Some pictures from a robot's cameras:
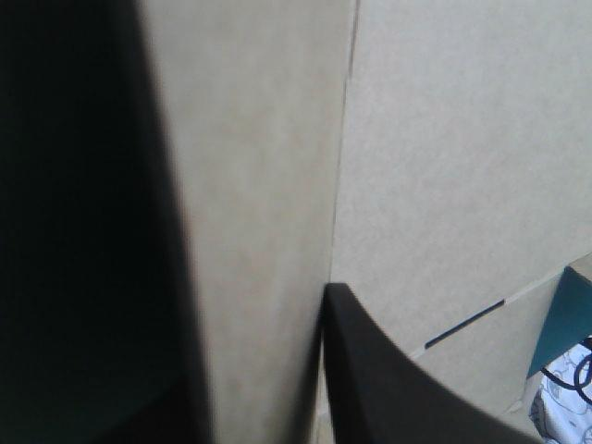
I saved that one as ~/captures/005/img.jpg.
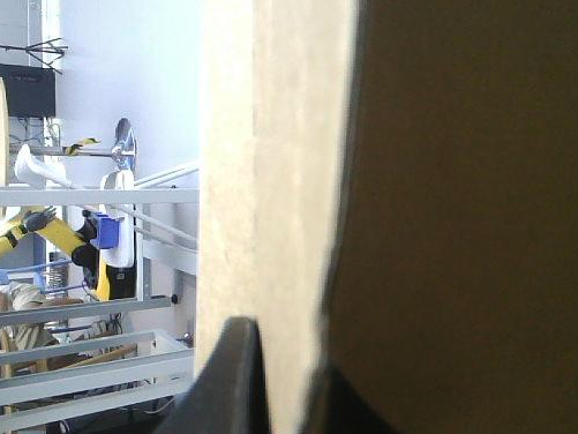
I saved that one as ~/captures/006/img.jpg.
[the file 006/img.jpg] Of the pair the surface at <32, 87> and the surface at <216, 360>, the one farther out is the surface at <32, 87>.
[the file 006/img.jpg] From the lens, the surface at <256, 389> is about 9 centimeters away.
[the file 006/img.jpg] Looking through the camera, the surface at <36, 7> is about 408 centimeters away.
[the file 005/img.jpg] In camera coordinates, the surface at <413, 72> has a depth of 14 centimeters.
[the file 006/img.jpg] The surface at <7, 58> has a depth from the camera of 399 centimeters.
